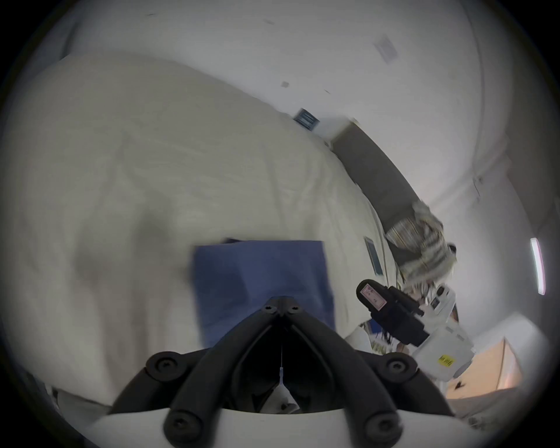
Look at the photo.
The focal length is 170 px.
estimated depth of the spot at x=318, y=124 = 114.1 centimeters
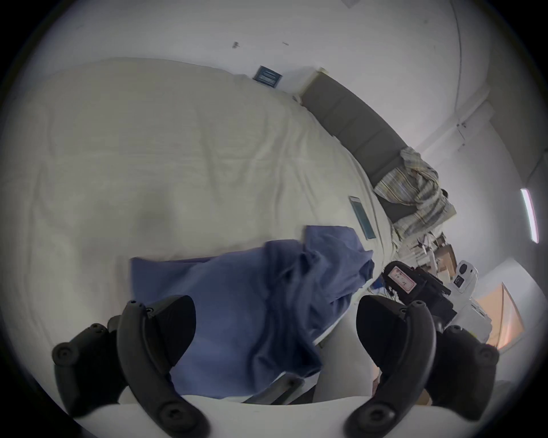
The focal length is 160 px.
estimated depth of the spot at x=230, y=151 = 30.2 centimeters
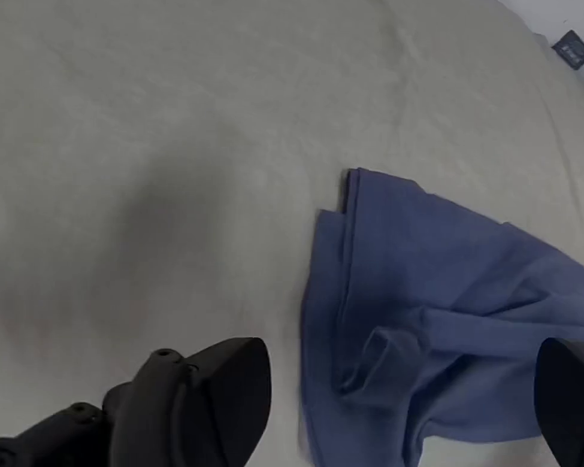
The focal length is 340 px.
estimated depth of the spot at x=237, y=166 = 18.7 centimeters
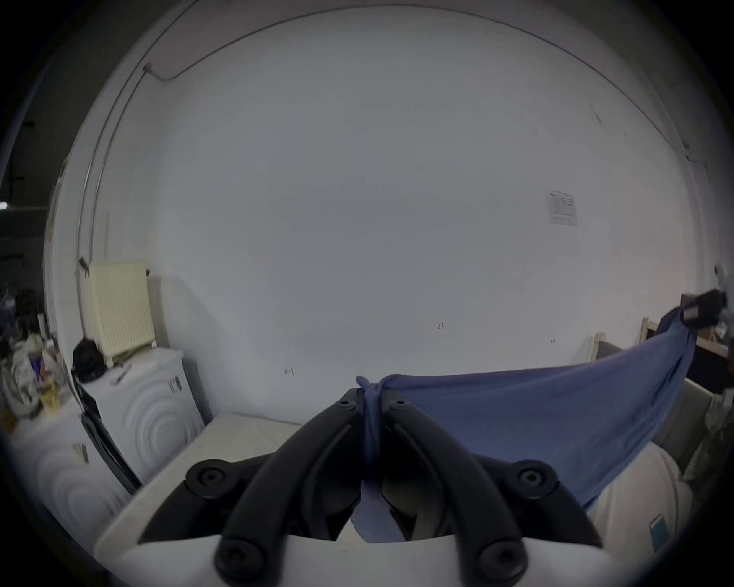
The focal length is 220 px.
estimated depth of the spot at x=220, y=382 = 96.1 centimeters
